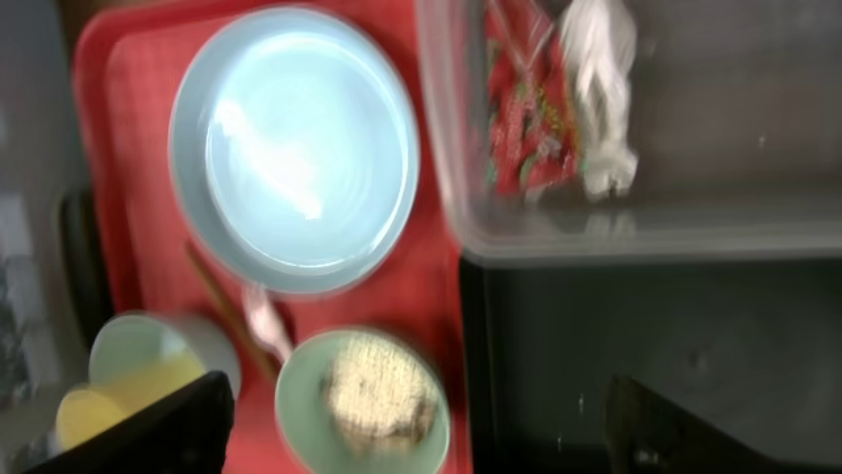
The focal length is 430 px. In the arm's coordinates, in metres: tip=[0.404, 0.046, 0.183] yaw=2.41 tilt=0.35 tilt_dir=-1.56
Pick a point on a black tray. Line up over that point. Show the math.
Black tray: at (720, 331)
Spot straight below the gripper: (489, 242)
Offset right in the picture ≈ 0.135 m
Offset up in the picture ≈ -0.046 m
Picture right, in the arm's axes = (cos(yaw), sin(yaw)) = (cos(2.41), sin(2.41)) = (-0.744, 0.668)
Picture up, in the arm's axes = (-sin(yaw), cos(yaw)) = (-0.668, -0.744)
Move = offset right × picture right + offset up × picture up = 0.135 × (-0.744, 0.668) + (-0.046) × (-0.668, -0.744) = (-0.070, 0.124) m
Goal = tip + move = (0.404, 0.046) + (-0.070, 0.124) = (0.334, 0.170) m
Distance to move = √((-0.070)² + 0.124²) = 0.142 m
Lined up to begin with (within 0.02 m)? 0.142 ≥ 0.02, so no
